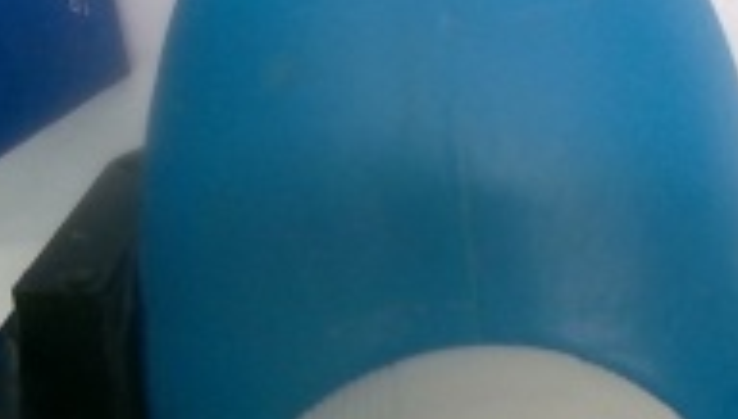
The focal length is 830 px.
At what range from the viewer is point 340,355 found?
0.07 metres

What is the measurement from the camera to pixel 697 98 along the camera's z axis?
7.8cm

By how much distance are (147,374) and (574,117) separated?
4.6 centimetres

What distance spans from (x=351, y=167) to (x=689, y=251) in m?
0.03

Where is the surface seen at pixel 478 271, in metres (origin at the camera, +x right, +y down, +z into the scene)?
(0.009, 0.005, 0.069)

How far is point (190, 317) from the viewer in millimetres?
74

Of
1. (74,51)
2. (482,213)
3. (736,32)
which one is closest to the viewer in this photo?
(482,213)

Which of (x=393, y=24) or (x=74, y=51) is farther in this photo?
(x=74, y=51)

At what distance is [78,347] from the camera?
0.07 metres

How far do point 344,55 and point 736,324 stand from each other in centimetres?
4.2

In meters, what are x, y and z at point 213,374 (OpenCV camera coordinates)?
(-0.014, 0.014, 0.073)

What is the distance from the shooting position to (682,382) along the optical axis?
0.236ft

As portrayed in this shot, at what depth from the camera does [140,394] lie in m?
0.08

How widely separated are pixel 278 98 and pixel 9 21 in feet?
0.32

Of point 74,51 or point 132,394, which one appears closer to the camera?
point 132,394

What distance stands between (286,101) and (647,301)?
35mm

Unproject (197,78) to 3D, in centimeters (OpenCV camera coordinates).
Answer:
(-1.6, -1.2, 7.7)

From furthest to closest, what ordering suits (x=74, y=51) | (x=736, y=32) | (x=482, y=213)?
(x=736, y=32) > (x=74, y=51) > (x=482, y=213)

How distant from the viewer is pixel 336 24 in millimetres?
74

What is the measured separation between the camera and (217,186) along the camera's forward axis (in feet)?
0.24

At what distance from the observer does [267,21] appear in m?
0.08
